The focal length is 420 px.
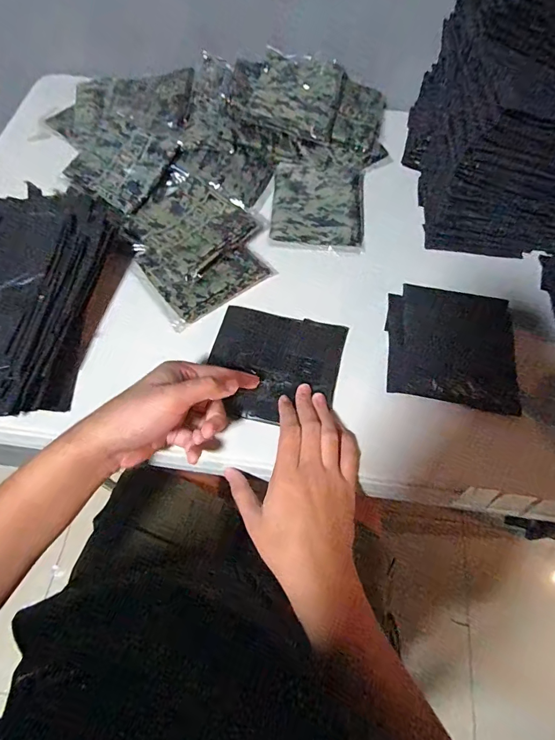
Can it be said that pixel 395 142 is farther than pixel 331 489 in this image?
Yes

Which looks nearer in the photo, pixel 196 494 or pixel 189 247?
pixel 189 247

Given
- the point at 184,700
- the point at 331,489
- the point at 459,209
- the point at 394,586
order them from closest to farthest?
the point at 331,489 → the point at 184,700 → the point at 459,209 → the point at 394,586

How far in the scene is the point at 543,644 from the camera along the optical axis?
1306 millimetres

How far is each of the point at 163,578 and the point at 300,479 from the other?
0.259m

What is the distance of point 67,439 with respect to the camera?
12.98 inches

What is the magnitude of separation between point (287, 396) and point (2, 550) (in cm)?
27.6

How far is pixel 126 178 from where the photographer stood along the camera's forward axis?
0.550m

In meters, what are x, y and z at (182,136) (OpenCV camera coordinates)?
(-0.129, -0.317, 0.563)

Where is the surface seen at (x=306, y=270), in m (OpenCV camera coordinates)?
(0.036, -0.123, 0.518)

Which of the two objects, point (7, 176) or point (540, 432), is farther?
point (7, 176)

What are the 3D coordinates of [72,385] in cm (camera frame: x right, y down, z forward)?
(-21.6, 1.6, 43.8)

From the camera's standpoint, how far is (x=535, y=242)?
0.498 m

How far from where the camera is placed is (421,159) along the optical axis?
0.591 metres

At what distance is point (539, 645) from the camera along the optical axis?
51.76 inches

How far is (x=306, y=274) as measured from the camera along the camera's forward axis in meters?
0.517

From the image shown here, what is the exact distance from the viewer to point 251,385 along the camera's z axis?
43.5 cm

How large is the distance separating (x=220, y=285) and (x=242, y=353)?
95 millimetres

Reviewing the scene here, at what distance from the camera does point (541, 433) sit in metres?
0.466

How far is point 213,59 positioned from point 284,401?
559 millimetres

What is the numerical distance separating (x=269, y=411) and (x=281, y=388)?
2.8 centimetres

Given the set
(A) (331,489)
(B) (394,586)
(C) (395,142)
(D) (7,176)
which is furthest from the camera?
(B) (394,586)

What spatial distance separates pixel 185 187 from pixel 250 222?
108mm
